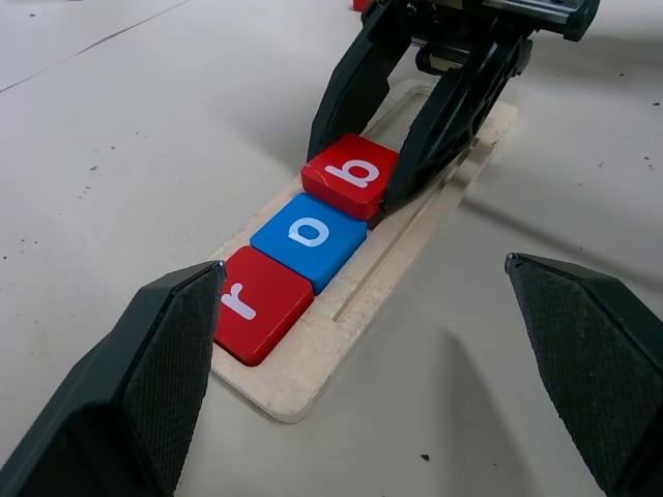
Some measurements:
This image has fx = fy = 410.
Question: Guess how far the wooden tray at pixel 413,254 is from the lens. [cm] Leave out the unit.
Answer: 13.8

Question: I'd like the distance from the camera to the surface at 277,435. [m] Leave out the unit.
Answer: 0.107

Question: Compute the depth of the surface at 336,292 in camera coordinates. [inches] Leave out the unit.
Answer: 5.1

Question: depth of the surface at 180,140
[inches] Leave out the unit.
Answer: 7.8

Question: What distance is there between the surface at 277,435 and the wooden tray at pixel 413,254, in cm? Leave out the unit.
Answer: 7.0

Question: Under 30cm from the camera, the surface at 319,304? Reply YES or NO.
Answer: YES.

